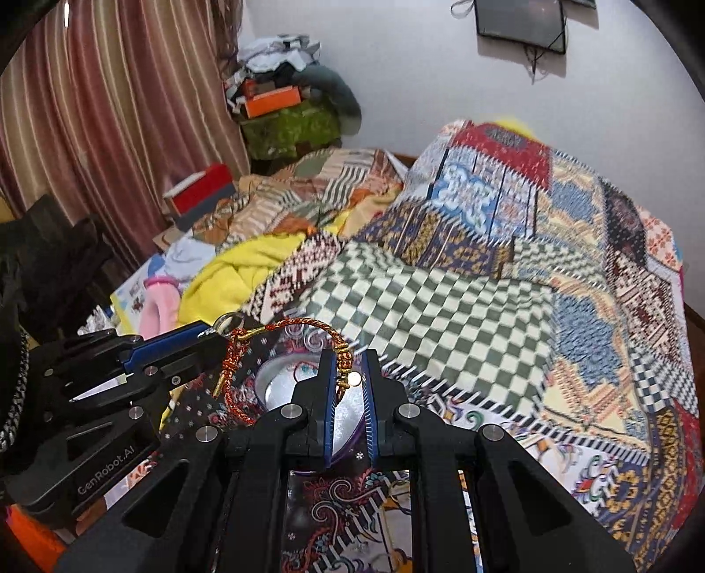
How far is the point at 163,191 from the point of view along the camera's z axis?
126.8 cm

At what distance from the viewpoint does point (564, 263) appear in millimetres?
316

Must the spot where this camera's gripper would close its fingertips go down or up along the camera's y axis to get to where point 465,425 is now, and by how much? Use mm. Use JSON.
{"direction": "down", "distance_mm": 67}

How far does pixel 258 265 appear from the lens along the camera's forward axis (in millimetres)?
405

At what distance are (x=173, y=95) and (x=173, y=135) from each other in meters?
0.262

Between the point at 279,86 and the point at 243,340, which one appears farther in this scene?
the point at 279,86

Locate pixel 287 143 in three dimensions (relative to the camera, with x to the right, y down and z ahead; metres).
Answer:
(-0.296, -0.784, 1.272)

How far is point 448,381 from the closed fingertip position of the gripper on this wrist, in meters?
0.118

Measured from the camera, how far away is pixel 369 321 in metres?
0.262

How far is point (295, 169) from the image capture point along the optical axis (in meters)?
0.976

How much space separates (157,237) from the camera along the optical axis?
1.009 m

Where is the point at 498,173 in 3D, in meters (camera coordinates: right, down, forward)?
(0.311, -0.237, 0.448)

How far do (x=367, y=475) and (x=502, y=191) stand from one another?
0.519 meters

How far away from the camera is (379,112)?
4.266 ft

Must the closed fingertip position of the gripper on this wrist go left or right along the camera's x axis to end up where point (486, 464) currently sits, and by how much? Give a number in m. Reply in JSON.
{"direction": "right", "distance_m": 0.037}

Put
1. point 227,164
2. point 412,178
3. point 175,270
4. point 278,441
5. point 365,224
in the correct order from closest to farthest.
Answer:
point 278,441 → point 365,224 → point 412,178 → point 175,270 → point 227,164

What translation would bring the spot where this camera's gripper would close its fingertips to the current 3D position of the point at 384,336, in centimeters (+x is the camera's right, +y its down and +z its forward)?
(3.6, 0.6, 12.2)

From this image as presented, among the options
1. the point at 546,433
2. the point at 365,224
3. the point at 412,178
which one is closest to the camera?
the point at 546,433

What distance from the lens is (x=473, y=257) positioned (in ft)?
1.249

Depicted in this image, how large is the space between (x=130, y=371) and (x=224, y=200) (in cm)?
78.6

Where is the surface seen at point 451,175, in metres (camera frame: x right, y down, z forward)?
(0.196, -0.212, 0.437)

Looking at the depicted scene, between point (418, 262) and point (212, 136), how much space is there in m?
1.578

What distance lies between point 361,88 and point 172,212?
120.0cm

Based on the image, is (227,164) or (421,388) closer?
(421,388)

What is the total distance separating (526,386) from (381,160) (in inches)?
33.67

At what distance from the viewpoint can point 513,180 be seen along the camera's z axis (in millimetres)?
445

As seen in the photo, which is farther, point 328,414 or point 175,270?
point 175,270
